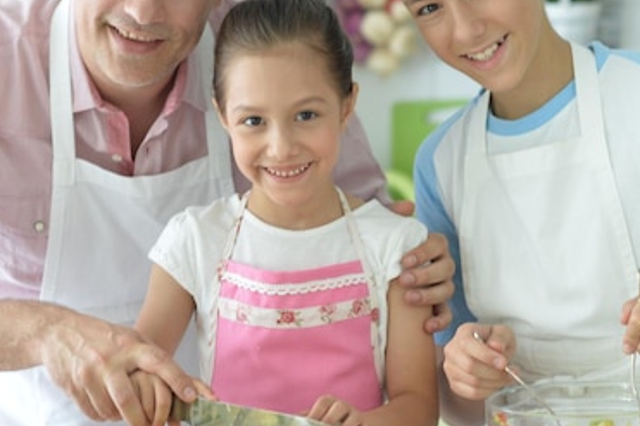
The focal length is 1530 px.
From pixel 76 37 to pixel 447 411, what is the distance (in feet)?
2.41

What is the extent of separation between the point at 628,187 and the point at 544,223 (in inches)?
4.6

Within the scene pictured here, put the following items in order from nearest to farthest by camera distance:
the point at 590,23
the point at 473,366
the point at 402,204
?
the point at 473,366, the point at 402,204, the point at 590,23

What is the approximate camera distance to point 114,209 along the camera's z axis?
2146mm

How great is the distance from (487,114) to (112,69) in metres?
0.51

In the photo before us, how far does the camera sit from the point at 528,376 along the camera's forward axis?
1.95m

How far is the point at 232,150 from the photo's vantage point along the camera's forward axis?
2213 mm

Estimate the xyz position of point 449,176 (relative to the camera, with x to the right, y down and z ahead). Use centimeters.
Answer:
(17, -5, 206)

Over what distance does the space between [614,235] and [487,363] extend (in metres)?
0.30

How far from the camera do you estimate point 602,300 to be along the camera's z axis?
192 centimetres

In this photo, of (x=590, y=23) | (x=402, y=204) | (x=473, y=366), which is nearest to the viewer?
(x=473, y=366)

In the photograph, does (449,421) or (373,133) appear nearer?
(449,421)

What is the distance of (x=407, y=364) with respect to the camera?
6.27 feet

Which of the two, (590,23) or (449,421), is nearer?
(449,421)

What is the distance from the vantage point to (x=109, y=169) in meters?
2.16

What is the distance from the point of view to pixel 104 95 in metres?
2.16

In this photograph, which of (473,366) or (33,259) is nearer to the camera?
(473,366)

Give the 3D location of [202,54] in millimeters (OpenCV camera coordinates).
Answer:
(-172, -233, 2230)

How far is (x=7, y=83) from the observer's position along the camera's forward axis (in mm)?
2119

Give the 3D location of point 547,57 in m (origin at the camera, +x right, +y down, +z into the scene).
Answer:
(0.29, -0.20, 1.98)

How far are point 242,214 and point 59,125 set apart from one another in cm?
32

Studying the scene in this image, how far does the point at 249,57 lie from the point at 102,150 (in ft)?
1.20

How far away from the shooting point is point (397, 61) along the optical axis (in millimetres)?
3673
